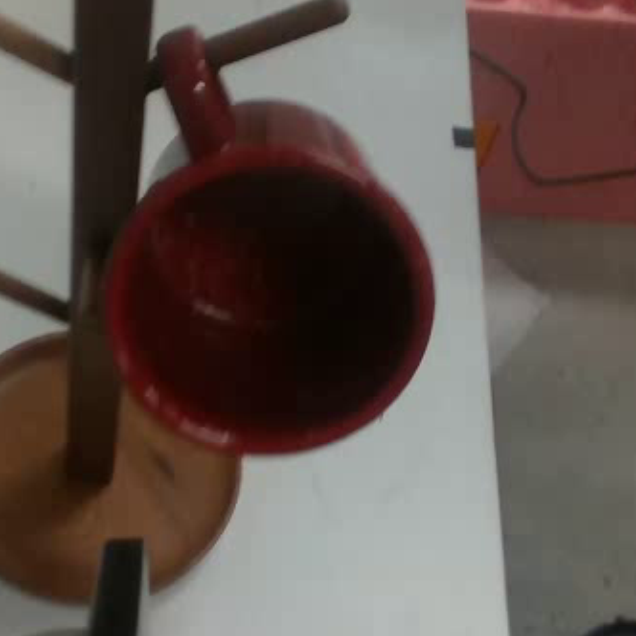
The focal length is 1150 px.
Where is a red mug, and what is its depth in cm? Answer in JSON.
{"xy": [271, 288], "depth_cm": 43.5}
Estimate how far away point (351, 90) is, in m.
0.748
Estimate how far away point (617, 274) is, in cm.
140.5
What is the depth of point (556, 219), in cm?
144.2
